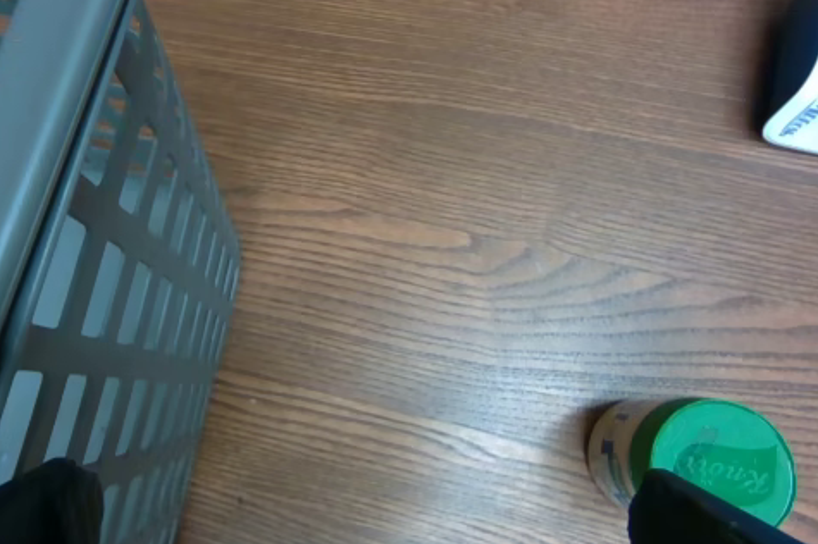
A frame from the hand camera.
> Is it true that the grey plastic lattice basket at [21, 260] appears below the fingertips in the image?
no
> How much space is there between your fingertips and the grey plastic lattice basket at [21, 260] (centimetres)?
roughly 6.5 cm
